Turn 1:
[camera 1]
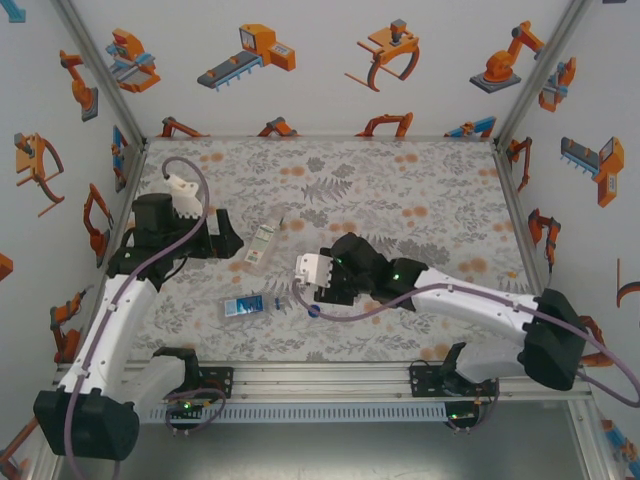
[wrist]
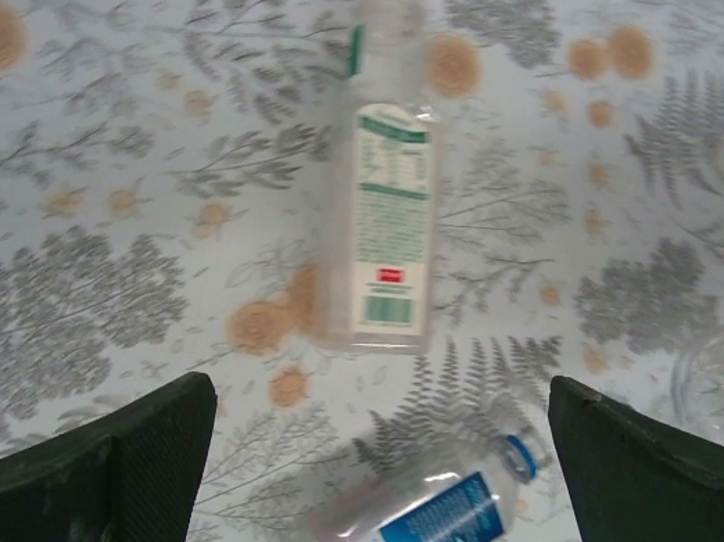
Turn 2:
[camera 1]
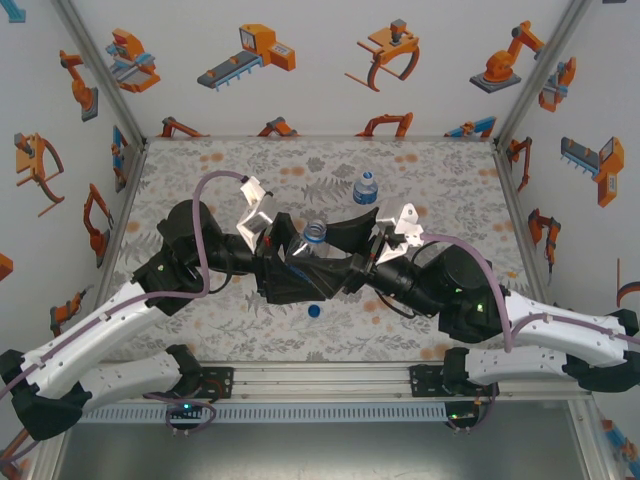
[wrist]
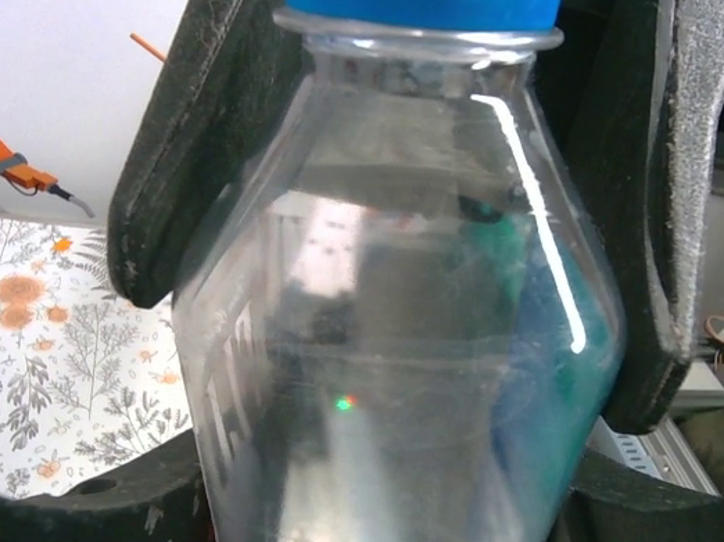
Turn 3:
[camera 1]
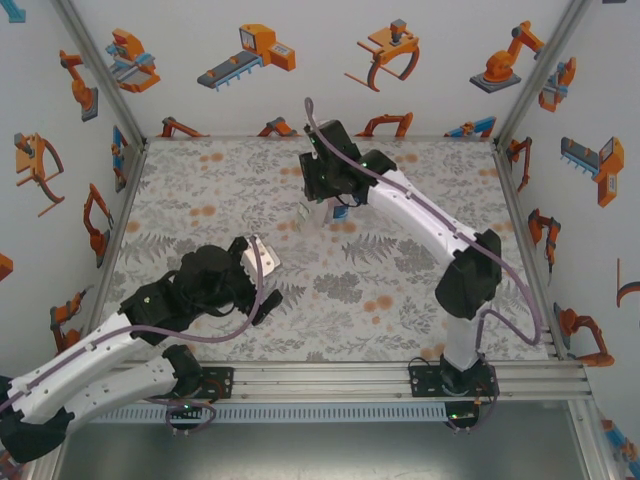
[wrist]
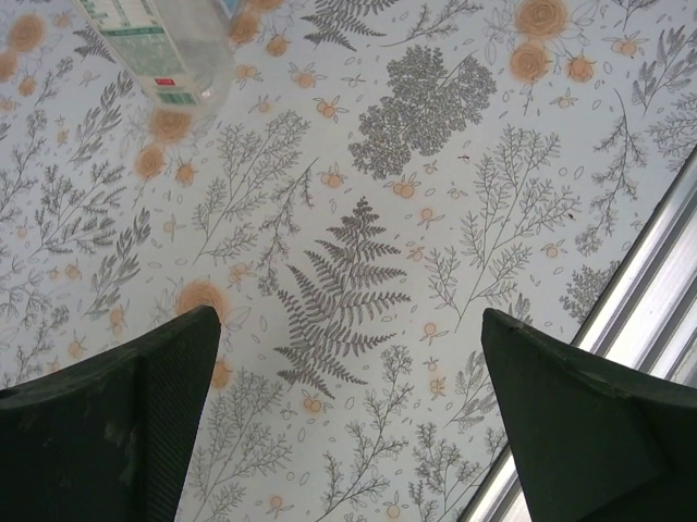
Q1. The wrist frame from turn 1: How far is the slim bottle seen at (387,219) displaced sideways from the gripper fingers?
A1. right: 0.3 centimeters

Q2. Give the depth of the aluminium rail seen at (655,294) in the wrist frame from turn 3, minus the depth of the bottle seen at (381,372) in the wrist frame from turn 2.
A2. 24.8 centimeters

